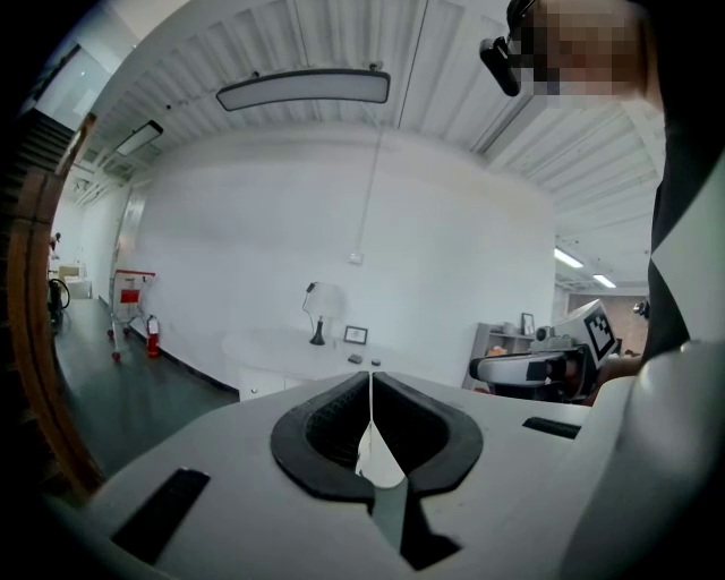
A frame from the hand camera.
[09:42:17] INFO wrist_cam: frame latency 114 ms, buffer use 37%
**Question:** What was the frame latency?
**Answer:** The frame latency was 114 ms.

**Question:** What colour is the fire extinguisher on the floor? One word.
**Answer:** Red

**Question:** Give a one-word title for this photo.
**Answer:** Gripper

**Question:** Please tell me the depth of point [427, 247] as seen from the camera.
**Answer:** 1.20 m

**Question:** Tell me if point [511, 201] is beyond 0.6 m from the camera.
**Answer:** yes

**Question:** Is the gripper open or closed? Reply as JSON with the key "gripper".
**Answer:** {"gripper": "closed"}

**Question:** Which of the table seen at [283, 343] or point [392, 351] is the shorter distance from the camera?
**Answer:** the table seen at [283, 343]

